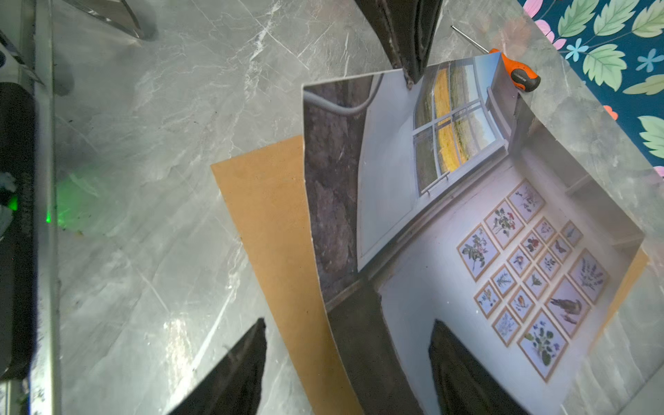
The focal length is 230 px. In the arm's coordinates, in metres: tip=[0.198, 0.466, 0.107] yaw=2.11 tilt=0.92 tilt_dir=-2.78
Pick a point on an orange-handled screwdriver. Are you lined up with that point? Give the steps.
Orange-handled screwdriver: pixel (526, 80)
Spot straight below the gripper: (316, 325)
Error right in the image ≈ 0.288 m
Error up in the image ≈ 0.298 m
Image right, in the arm's axes = (cos(yaw), sin(yaw)) = (cos(2.11), sin(2.11)) = (-0.513, 0.858)
Image up, in the arm's axes = (-sin(yaw), cos(yaw)) = (-0.858, -0.513)
Move = error right * image right + error up * image up = 0.288 * (-0.513, 0.858) + 0.298 * (-0.858, -0.513) = (-0.403, 0.094) m
Goal = tip + move = (0.198, 0.466) + (-0.403, 0.094) = (-0.205, 0.560) m
Distance to move = sqrt((-0.403)^2 + 0.094^2) = 0.414 m
Lined up (within 0.02 m)? 0.414 >= 0.02, so no
